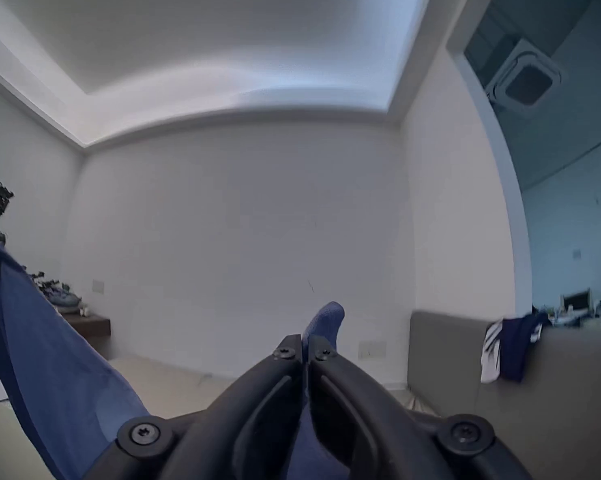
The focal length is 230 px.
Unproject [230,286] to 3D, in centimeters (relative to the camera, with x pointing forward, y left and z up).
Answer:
(144.5, 45.6, -30.2)

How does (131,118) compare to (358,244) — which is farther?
(131,118)

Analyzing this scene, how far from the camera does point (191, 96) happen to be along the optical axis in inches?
60.15

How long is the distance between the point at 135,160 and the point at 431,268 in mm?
2644

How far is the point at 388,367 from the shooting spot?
1.245 meters

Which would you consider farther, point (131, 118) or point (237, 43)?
point (131, 118)

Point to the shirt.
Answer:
(327, 320)

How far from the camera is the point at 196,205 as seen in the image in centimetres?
161.7

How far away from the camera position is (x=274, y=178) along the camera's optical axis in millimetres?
1634

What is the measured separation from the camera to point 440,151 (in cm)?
106.4

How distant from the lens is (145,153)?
1807 mm

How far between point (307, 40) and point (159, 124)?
4.760 ft

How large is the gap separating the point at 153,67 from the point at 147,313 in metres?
1.859

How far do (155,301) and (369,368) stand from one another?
5.057ft

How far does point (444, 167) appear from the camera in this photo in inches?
40.89

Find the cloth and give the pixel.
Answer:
[40, 350]

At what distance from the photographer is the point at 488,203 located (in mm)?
700

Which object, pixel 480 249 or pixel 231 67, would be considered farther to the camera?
pixel 231 67

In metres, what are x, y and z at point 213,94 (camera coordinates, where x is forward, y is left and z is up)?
(1.534, 0.710, 1.178)
